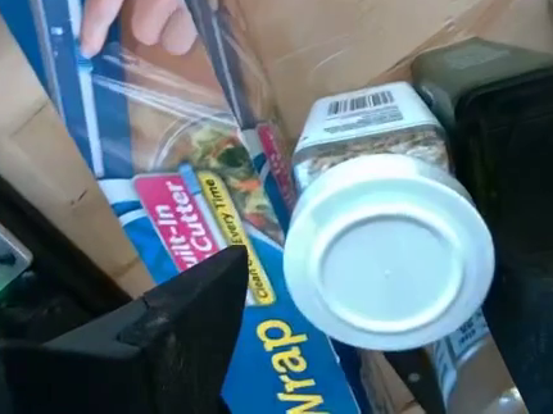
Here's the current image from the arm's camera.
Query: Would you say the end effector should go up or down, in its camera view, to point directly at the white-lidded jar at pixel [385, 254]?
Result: up
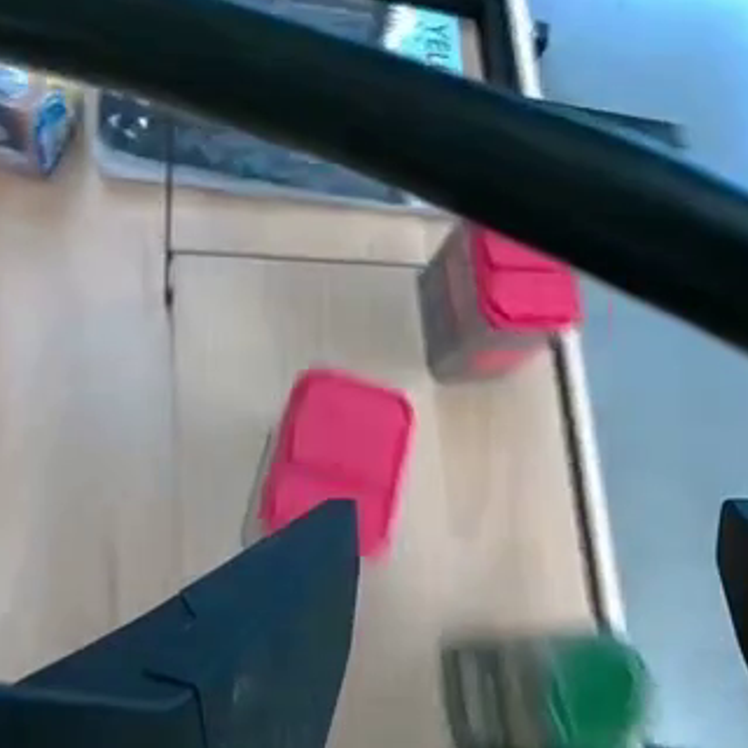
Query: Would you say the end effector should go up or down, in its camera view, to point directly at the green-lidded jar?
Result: down
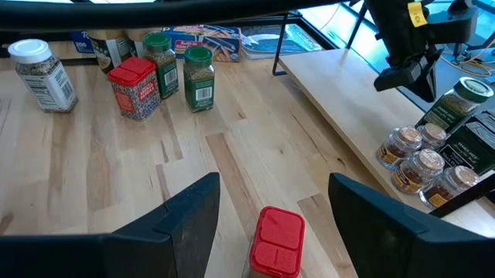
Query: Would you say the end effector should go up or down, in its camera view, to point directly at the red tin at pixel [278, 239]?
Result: down
